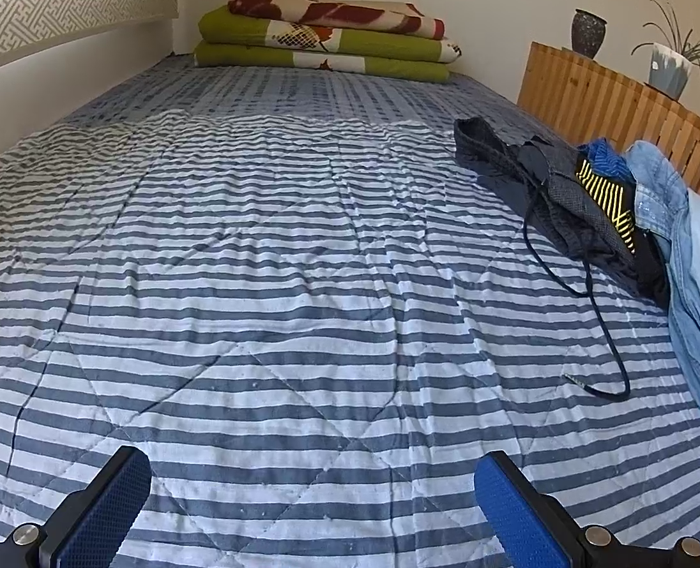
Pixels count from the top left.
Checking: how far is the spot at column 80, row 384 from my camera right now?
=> 22.6 centimeters.
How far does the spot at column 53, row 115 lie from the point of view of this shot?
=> 70.6 centimeters.
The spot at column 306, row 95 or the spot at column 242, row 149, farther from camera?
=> The spot at column 306, row 95.
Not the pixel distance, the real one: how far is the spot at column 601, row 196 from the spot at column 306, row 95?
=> 68.9 centimeters.
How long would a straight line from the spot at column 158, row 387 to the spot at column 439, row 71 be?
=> 129.3 centimeters.
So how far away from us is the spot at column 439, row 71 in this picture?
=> 116.6 centimeters.
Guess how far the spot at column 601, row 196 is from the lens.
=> 41.9 centimeters.
